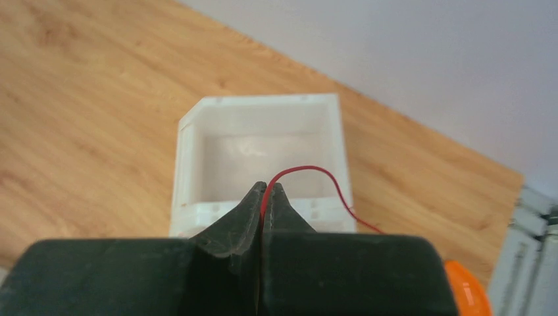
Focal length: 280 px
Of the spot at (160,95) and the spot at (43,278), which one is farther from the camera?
The spot at (160,95).
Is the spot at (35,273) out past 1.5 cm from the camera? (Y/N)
Y.
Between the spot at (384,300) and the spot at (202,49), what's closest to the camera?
The spot at (384,300).
